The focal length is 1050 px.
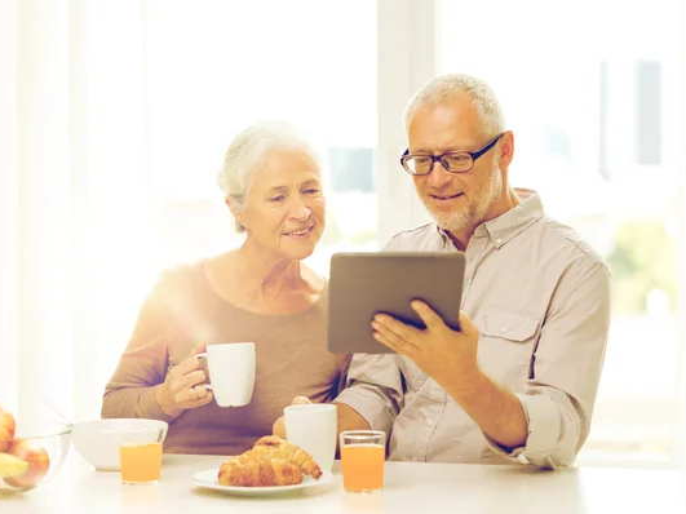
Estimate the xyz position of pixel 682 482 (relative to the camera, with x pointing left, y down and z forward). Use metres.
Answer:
(-0.58, 0.39, 1.80)

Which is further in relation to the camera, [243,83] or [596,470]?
[243,83]

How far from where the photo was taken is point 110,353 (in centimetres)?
320

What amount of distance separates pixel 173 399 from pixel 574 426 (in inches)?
32.0

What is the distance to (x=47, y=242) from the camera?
10.5ft

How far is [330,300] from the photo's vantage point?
5.84 feet

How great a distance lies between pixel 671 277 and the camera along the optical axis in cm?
289

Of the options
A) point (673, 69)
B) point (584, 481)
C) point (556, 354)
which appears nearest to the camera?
point (584, 481)

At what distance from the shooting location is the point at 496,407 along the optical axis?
6.32 feet

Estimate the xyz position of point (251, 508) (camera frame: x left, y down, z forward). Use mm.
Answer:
(140, 382, 1594)

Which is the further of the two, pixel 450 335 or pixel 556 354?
pixel 556 354

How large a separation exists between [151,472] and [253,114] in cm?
165

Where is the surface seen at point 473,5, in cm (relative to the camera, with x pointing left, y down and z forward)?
(-38, -73, 304)

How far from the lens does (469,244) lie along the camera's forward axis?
2405mm

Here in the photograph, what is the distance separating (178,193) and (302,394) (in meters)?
1.04

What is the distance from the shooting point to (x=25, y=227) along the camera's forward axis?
3.20m

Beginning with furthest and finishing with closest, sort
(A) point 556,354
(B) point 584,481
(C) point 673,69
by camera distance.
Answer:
(C) point 673,69 → (A) point 556,354 → (B) point 584,481

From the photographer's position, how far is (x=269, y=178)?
98.0 inches

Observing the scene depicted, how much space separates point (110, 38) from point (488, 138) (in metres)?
1.43

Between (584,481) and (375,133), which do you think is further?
(375,133)

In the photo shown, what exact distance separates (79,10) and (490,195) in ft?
5.04

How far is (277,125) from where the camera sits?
8.28 ft

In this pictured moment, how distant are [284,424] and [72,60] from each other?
1.73 meters
